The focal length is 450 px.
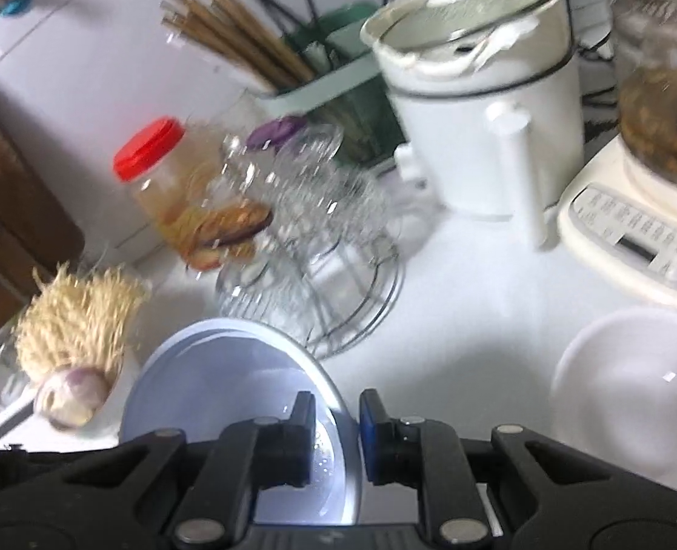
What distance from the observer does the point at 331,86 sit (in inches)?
16.21

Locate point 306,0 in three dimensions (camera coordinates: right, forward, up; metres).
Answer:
(-0.036, 0.449, 0.322)

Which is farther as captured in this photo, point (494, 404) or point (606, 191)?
point (606, 191)

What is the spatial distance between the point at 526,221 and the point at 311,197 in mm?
162

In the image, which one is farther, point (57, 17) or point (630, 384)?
point (57, 17)

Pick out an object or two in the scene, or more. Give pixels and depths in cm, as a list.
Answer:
- white bowl (648,395): 22.6 cm
- chopstick holder (302,71): 42.4 cm
- white pot (484,96): 28.6 cm

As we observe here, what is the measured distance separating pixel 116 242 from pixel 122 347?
0.249 m

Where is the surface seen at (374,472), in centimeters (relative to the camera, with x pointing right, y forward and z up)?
(0.9, 9.6, -4.6)

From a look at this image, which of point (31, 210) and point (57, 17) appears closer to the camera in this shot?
point (57, 17)

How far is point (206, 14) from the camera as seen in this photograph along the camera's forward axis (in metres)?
0.356

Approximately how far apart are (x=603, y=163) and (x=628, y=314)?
0.537 ft

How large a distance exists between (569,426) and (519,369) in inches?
2.90

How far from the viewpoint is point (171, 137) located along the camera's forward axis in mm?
430

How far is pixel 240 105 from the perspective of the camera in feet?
1.413

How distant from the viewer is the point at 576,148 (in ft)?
1.103

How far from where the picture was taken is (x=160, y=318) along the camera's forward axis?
1.596 ft

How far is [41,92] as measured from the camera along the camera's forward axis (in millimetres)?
409

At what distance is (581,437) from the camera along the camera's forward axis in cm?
22.0
